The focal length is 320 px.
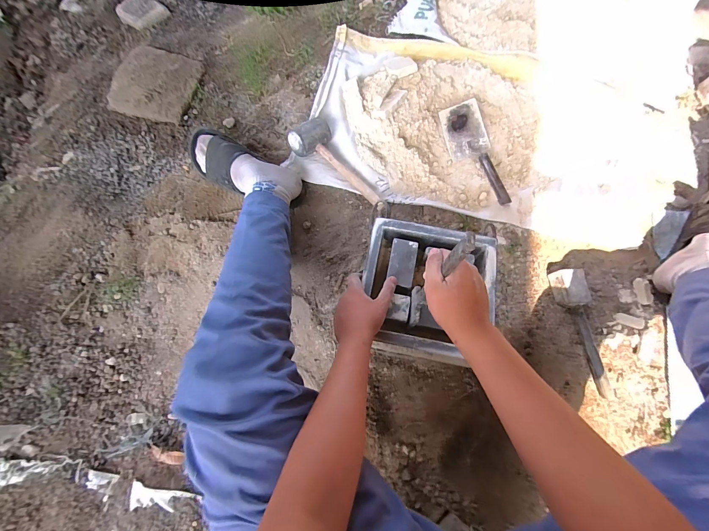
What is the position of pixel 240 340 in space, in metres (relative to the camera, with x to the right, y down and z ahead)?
(-0.147, 0.097, 0.415)

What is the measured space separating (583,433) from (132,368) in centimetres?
77.7

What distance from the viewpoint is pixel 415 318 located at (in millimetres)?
556

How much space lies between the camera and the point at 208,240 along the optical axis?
754 millimetres

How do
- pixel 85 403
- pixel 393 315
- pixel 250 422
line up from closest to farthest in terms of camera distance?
pixel 250 422
pixel 393 315
pixel 85 403

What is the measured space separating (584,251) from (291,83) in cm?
87.7

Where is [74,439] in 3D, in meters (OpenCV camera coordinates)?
(-0.532, 0.330, 0.610)

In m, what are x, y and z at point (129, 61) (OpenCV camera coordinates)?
(-0.595, -0.540, 0.851)

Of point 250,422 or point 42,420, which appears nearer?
point 250,422

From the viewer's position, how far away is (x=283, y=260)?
0.586m

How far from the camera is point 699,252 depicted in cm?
63.3

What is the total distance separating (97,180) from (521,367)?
1014 millimetres

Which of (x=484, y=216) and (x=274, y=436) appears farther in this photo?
(x=484, y=216)

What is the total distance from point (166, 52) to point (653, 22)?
144.2 centimetres

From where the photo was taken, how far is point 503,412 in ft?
1.170

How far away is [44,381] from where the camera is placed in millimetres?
633

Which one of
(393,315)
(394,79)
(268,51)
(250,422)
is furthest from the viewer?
(268,51)

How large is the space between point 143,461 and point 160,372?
161 mm

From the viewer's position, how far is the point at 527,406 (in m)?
0.344

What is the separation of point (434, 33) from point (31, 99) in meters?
1.350

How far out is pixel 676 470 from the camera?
1.168 feet

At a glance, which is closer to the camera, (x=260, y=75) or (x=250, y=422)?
(x=250, y=422)

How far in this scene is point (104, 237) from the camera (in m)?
0.737
